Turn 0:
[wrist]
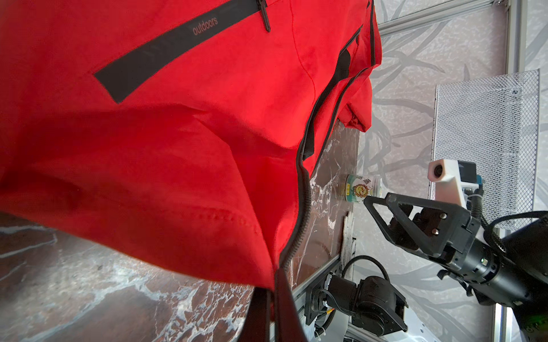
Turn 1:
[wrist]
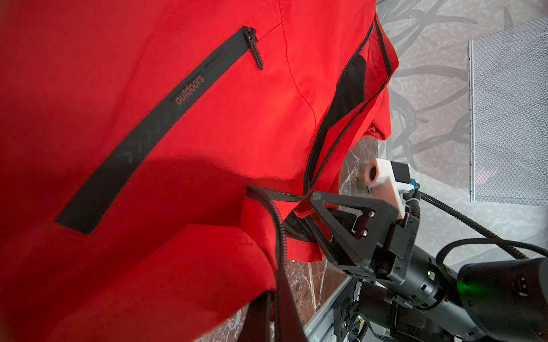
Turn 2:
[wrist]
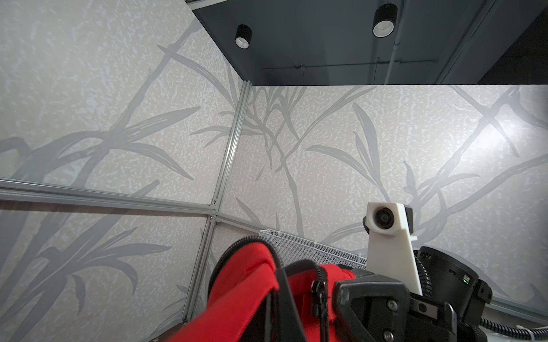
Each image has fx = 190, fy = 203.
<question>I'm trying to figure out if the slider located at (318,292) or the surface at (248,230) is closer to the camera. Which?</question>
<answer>slider located at (318,292)</answer>
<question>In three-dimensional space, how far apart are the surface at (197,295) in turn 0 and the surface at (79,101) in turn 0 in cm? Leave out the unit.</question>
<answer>16.8</answer>
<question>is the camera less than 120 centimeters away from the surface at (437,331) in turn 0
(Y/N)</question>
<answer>Y</answer>
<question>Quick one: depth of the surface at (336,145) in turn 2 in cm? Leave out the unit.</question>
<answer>71.0</answer>
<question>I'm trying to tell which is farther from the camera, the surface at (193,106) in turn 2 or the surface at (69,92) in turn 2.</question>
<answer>surface at (193,106) in turn 2</answer>
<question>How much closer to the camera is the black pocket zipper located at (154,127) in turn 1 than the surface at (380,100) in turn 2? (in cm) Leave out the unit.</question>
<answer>57.0</answer>
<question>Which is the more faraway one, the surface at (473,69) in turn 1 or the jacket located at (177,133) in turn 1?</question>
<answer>surface at (473,69) in turn 1</answer>
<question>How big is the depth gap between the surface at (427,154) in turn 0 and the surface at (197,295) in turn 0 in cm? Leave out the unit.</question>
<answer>44.3</answer>
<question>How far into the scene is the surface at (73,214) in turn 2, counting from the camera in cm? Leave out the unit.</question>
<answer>41.0</answer>
